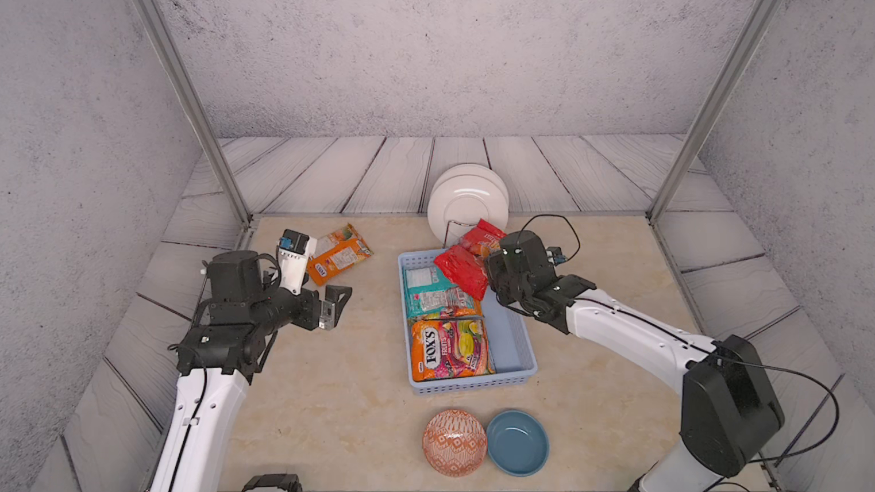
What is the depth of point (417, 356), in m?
0.90
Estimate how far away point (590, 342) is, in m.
0.60
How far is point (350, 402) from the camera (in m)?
0.90
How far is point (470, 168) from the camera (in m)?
1.07
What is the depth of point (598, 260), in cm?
113.1
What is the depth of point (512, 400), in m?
0.90
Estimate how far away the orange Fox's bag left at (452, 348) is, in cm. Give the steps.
Physical span ≈ 12.4 cm
Edge pixels: (449, 318), (454, 377)
Apparent span = √((454 - 449)² + (377 - 318)²) = 59 px
Focal length ≈ 430 px
Distance from the camera = focal length · physical span / apparent span = 430 · 12.4 / 59 = 90.4 cm
